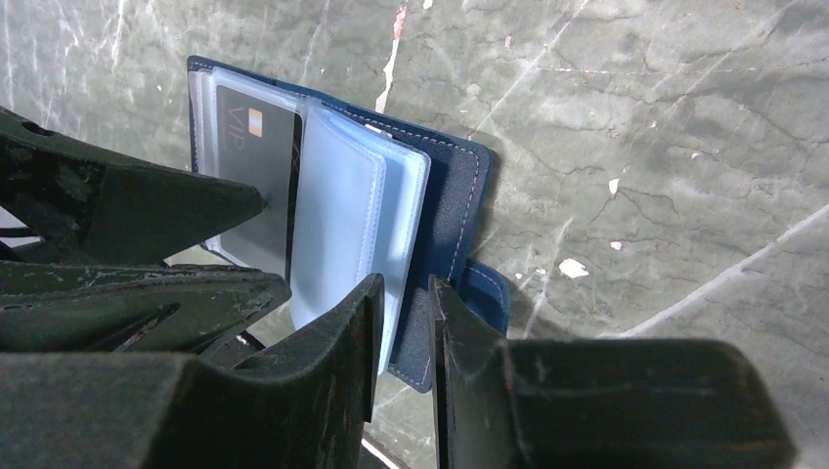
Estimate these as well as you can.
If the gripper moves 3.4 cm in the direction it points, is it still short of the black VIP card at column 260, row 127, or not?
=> Yep
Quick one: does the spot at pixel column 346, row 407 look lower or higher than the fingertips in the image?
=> Lower
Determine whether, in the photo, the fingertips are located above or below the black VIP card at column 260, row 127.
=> Below
